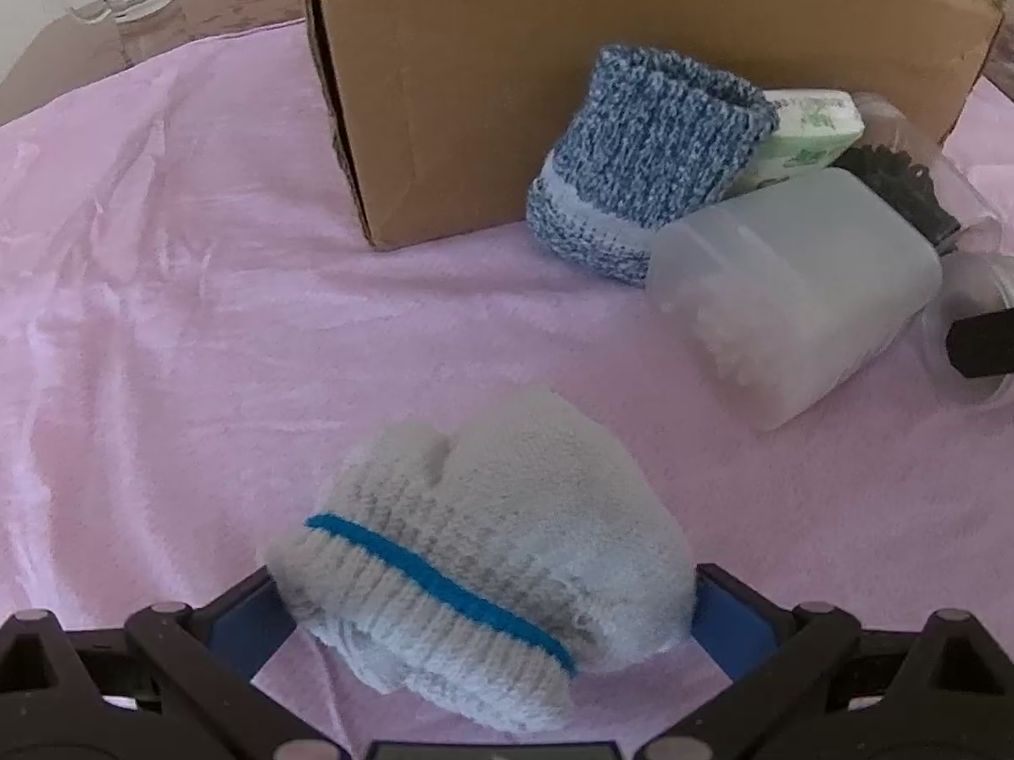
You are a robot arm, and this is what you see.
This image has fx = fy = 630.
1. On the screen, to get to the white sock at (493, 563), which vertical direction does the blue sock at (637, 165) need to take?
down
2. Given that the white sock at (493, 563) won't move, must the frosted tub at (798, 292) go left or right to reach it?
left
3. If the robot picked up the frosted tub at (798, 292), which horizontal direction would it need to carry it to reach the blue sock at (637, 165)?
left
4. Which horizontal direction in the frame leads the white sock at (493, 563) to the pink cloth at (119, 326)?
left
